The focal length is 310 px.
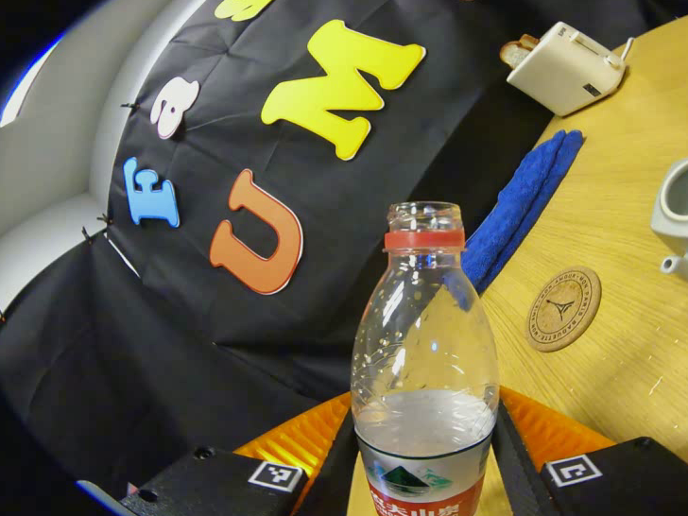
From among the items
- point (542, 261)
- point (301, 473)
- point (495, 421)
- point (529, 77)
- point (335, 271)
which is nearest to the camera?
point (301, 473)

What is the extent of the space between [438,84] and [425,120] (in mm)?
95

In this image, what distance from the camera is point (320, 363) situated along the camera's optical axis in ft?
2.510

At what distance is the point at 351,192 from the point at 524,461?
585 mm

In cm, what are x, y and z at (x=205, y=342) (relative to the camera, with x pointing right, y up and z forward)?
(-42.4, -26.7, 79.7)

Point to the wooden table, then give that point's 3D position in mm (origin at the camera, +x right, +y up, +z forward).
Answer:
(675,347), at (184, -60, 85)

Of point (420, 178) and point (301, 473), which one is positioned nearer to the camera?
point (301, 473)

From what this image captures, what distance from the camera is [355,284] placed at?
658 millimetres

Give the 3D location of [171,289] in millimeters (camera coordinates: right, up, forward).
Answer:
(-548, -100, 829)

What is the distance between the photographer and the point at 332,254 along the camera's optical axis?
0.649 m

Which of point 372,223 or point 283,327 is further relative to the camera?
point 283,327

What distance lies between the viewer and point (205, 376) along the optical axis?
2.377ft

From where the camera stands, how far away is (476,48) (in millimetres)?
438

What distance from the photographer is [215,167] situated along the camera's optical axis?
27.16 inches

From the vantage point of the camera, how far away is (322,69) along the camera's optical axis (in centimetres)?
53.9

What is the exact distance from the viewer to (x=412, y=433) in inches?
3.35

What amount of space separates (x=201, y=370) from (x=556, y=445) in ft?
2.857
